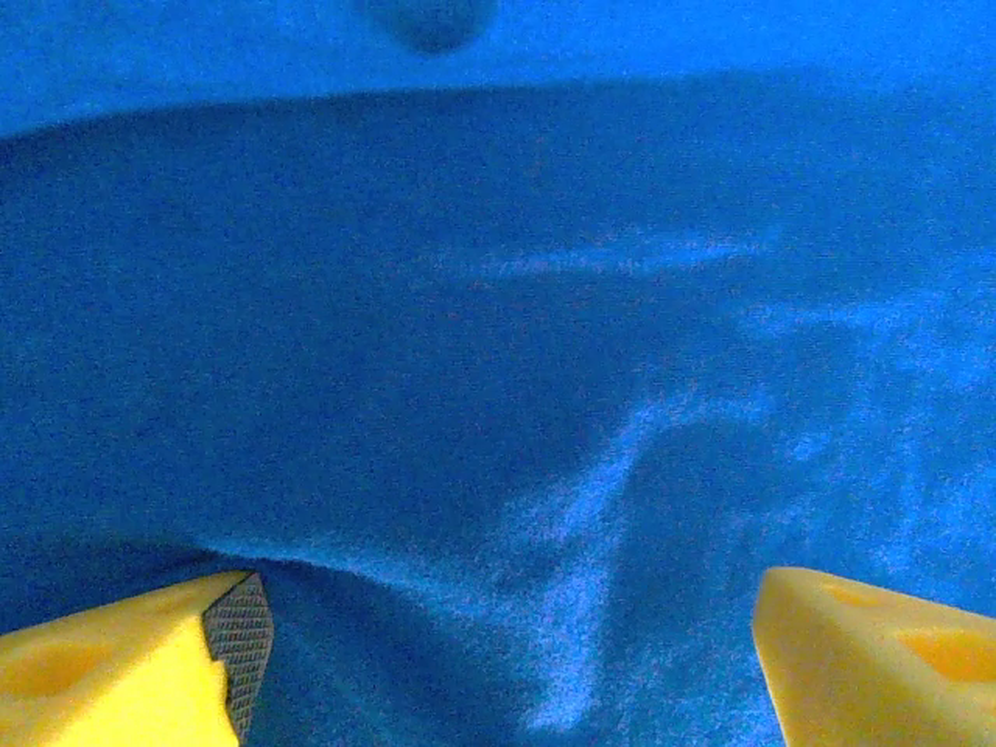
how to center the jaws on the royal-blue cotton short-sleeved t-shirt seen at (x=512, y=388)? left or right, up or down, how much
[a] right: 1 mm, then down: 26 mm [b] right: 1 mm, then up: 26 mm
[b]

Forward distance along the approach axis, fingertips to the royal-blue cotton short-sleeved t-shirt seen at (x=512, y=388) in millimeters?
21 mm

